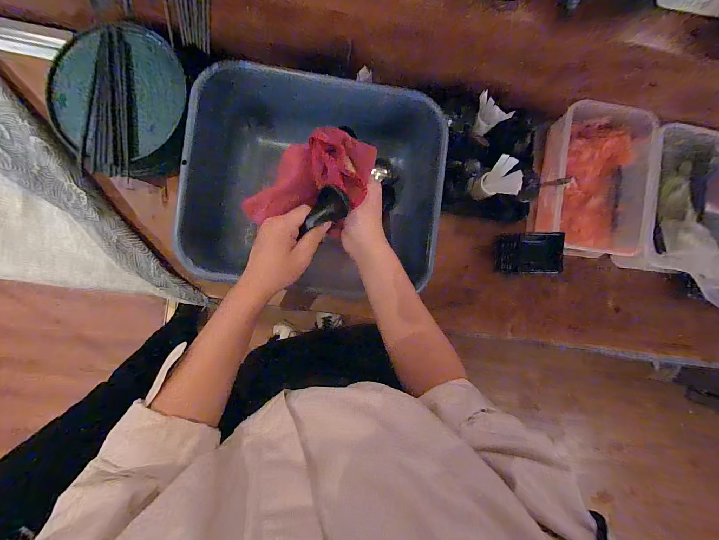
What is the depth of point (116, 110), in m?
0.464
